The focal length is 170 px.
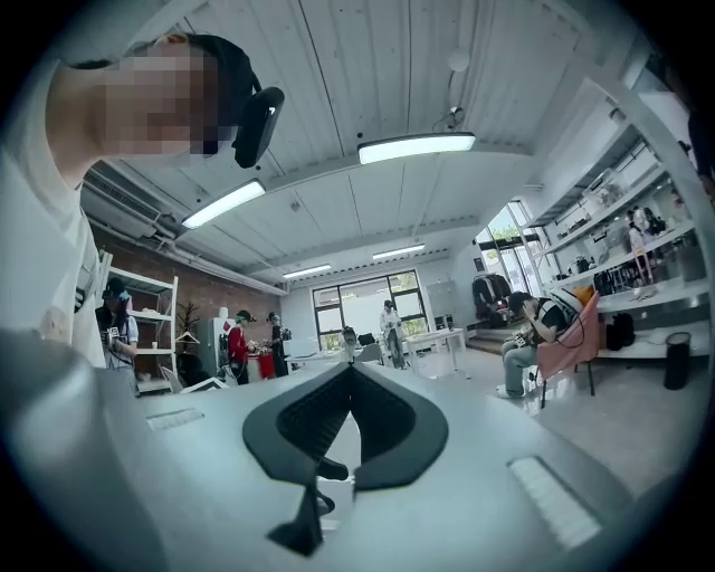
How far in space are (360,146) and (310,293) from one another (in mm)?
3806

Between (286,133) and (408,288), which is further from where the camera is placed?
(408,288)

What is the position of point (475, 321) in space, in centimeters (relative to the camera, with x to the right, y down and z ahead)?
(329.9, 107.3, 405.6)

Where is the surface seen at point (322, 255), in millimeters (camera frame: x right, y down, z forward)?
(-709, -573, 3499)

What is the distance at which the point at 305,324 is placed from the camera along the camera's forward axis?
431.7 centimetres

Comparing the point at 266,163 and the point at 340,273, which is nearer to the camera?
the point at 266,163

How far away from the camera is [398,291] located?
4366 mm

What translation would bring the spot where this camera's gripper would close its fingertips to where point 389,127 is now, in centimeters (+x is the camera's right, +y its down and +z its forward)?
(34.3, -161.2, 123.2)

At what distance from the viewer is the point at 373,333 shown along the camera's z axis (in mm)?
4220

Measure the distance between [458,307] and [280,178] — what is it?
472.6cm

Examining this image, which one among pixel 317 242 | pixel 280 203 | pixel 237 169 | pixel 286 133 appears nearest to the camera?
pixel 286 133

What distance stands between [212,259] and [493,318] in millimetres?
6758

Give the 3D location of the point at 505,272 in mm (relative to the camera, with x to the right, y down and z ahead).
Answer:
(5062, -353, 4633)

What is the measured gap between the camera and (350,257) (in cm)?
402.8

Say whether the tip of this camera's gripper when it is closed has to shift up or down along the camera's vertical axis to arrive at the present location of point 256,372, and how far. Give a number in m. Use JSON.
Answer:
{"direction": "down", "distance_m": 1.859}

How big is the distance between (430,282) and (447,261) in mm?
821

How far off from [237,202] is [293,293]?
3295 millimetres

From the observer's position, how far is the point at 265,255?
11.303ft

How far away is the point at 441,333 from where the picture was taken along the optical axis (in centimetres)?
224.6

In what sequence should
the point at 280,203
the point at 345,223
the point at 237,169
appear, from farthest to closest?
the point at 345,223, the point at 280,203, the point at 237,169

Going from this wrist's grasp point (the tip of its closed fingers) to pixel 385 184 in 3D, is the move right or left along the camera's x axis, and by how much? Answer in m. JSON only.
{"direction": "right", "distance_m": 0.424}

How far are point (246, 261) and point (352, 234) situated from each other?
2528 mm

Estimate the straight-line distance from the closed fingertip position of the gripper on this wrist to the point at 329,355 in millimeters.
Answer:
2354

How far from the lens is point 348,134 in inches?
53.99

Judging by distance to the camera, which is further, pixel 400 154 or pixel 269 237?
pixel 269 237

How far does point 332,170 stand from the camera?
1.569m

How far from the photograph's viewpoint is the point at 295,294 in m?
4.509
